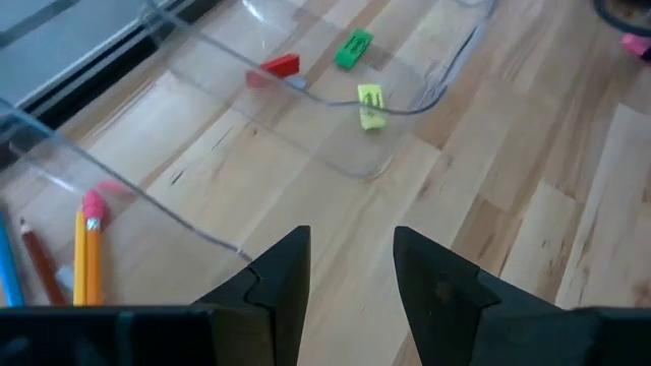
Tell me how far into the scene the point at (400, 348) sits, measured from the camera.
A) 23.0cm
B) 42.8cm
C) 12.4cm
A
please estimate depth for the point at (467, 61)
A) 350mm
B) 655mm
A
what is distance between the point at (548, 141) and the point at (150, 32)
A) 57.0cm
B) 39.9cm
B
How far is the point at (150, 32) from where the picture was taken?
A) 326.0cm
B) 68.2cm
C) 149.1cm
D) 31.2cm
D
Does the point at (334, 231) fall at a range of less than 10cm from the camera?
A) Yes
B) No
B
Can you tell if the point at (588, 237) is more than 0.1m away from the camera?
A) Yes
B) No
A
